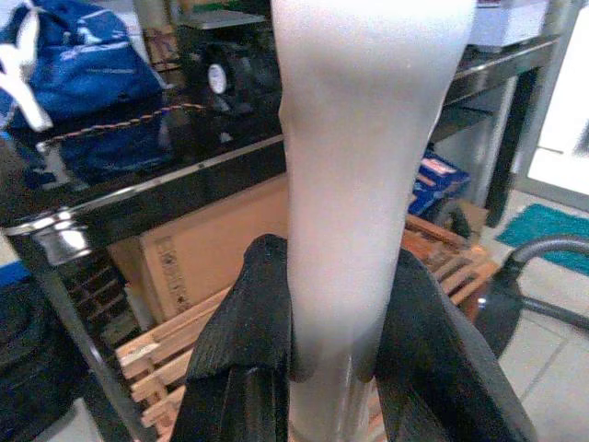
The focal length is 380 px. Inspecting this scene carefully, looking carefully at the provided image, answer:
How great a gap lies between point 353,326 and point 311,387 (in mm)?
21

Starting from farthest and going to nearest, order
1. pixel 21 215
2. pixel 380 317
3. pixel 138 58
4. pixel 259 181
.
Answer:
pixel 138 58, pixel 259 181, pixel 21 215, pixel 380 317

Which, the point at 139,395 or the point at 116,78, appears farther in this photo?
the point at 116,78

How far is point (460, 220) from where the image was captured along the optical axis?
37.31 inches

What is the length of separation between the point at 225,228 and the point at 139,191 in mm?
160

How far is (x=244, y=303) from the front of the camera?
0.209ft

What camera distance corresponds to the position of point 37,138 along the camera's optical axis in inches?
25.43

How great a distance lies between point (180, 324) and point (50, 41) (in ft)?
1.90

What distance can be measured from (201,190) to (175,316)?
0.22 m

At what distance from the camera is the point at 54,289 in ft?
1.56

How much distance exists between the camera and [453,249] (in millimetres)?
687

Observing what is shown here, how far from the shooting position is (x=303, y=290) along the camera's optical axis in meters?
0.07

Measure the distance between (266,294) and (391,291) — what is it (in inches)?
0.94

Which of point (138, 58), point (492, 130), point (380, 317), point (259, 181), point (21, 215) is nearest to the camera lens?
point (380, 317)

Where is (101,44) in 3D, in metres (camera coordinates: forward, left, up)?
(0.722, 0.381, 0.340)

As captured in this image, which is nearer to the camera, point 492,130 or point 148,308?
point 148,308

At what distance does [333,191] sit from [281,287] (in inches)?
0.82

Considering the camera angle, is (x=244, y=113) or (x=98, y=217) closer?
(x=98, y=217)

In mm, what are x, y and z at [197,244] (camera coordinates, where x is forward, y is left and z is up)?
(581, 156, -38)

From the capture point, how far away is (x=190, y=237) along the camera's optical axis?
566mm

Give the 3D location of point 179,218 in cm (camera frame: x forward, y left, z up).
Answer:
(53.7, 17.0, 0.2)

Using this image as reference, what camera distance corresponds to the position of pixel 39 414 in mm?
847

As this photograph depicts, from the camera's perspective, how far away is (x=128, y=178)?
489mm
